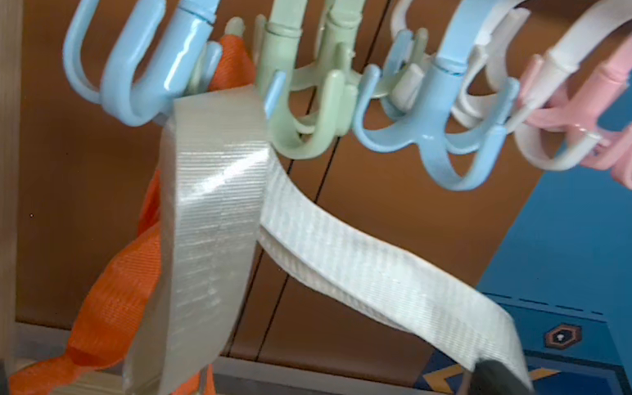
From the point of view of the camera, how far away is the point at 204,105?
18.0 centimetres

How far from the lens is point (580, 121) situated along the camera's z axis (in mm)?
260

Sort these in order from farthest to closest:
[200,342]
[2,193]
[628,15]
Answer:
[2,193] → [628,15] → [200,342]

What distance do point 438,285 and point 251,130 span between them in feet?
0.379

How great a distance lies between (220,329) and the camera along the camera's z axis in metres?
0.201

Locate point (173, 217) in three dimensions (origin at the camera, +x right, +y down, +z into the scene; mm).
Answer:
(-45, 5, 172)

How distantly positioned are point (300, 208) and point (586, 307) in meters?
0.567

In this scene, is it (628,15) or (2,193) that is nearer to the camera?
(628,15)

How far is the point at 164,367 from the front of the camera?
198mm

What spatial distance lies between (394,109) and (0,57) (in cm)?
18.3

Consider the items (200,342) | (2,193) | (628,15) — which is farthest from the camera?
(2,193)

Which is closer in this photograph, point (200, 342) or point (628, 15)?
point (200, 342)

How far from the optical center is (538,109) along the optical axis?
271 millimetres

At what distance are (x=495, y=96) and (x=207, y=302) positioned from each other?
0.513 ft

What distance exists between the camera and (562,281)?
0.667 meters

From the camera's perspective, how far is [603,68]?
10.09 inches

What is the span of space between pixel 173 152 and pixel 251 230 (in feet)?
0.117

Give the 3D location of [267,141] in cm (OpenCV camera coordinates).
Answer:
(-1.7, -1.8, 17.8)

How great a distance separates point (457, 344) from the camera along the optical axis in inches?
9.96

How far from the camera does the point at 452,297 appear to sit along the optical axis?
0.254m

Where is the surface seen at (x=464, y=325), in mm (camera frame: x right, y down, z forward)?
(59, 47, 253)

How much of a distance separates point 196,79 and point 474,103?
0.133m
